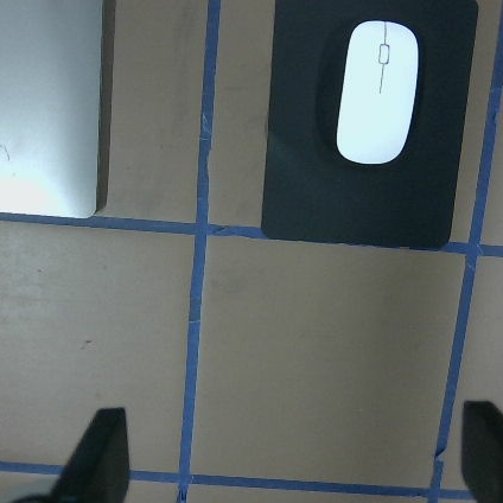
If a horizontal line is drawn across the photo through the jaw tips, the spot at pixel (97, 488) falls below it.
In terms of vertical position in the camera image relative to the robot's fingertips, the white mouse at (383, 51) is further up.
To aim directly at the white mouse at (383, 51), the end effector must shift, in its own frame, up.
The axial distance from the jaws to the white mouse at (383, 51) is 28.8 cm.
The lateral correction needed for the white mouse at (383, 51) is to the right.
